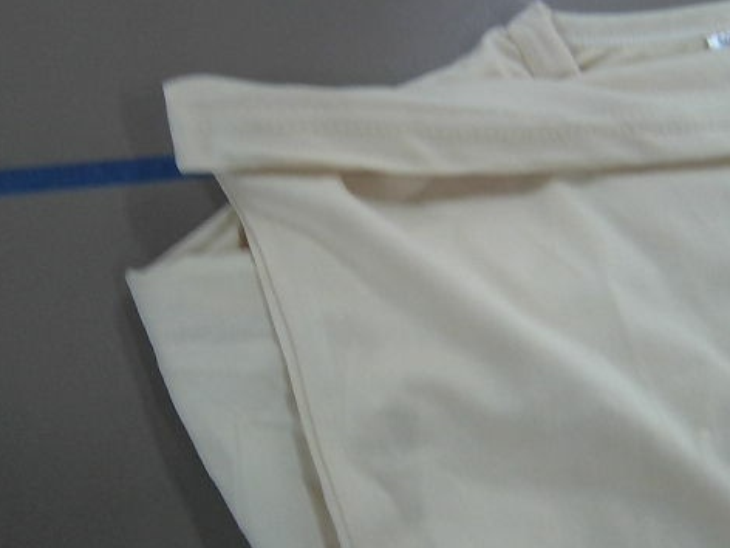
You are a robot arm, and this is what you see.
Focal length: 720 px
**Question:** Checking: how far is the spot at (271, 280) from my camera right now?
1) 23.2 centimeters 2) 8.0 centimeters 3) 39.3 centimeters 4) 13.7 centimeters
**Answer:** 1

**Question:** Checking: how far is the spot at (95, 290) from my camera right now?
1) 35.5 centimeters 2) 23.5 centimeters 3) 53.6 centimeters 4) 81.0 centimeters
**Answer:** 2

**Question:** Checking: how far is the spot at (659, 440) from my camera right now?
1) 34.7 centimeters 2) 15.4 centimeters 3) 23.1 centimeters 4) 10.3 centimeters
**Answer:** 3

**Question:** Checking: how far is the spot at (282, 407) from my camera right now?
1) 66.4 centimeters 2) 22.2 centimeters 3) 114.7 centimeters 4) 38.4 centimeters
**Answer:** 2

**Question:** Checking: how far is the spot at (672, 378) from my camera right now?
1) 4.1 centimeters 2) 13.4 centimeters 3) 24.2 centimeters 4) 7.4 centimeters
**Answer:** 3

